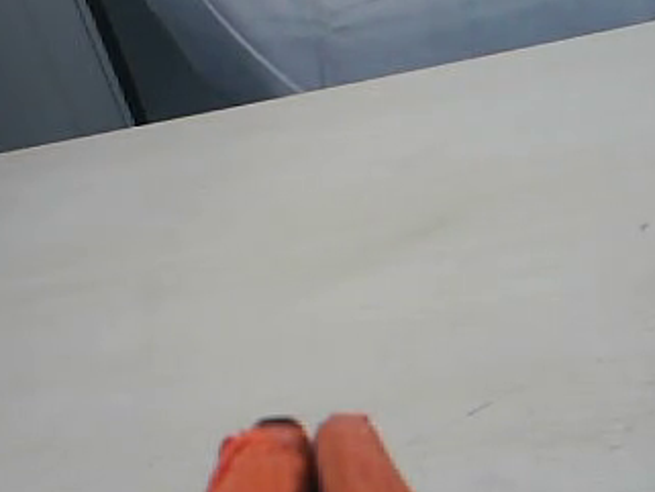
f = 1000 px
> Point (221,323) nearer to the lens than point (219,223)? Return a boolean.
True
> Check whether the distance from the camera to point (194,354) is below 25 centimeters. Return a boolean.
False
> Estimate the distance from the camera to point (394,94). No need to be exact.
Approximately 69 centimeters.
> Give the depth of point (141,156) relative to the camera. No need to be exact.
Approximately 70 centimeters.
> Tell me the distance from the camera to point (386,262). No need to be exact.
Approximately 51 centimeters.
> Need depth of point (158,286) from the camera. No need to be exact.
Approximately 54 centimeters.
